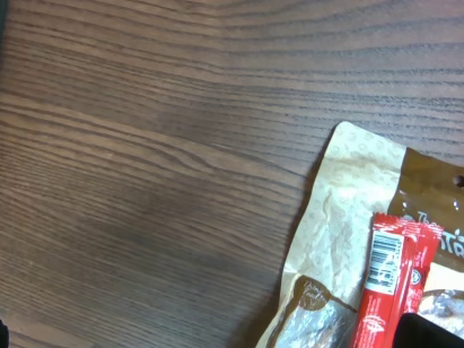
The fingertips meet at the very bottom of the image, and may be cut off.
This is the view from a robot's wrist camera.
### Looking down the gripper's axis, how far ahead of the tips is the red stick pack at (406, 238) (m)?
0.100 m.

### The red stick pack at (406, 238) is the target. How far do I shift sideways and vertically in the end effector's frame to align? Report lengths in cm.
Right: 11.7 cm, down: 3.2 cm.

